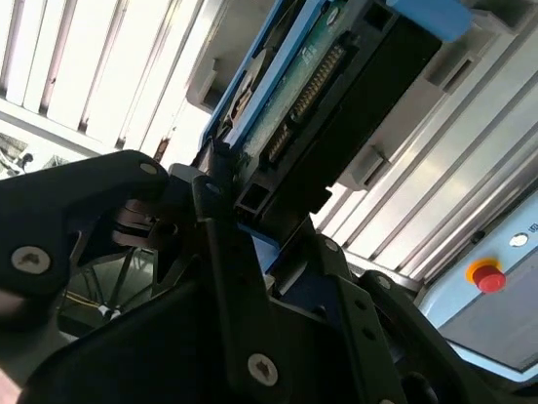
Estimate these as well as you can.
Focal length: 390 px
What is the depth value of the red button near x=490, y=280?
41.0 centimeters
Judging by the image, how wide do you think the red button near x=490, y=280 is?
3.1 centimeters
